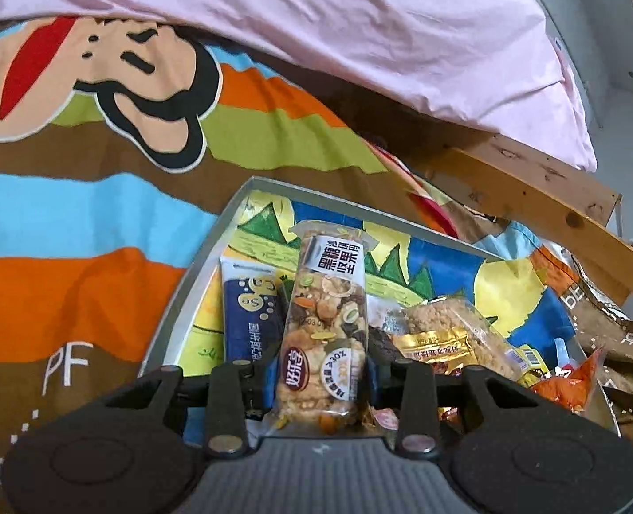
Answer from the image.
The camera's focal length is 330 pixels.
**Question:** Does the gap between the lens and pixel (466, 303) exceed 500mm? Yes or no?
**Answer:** No

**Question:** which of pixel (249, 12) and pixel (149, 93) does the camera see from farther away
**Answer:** That's pixel (249, 12).

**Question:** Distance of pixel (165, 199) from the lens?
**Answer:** Maybe 232mm.

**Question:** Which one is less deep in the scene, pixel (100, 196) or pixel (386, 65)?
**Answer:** Pixel (100, 196) is closer.

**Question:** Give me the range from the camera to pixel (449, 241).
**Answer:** I'd say 338mm.

